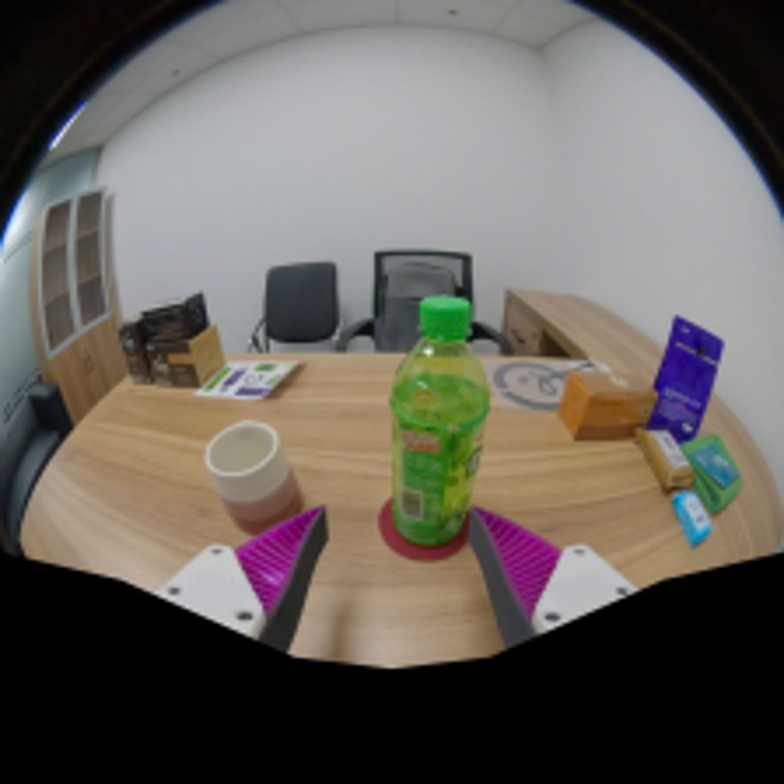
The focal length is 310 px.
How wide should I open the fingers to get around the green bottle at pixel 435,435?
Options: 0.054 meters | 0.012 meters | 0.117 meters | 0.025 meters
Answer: 0.054 meters
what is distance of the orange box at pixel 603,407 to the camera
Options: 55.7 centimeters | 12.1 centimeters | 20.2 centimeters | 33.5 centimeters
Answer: 33.5 centimeters
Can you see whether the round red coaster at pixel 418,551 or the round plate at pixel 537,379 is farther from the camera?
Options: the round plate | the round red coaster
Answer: the round plate
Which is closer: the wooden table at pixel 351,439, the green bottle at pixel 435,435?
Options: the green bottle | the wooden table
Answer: the green bottle
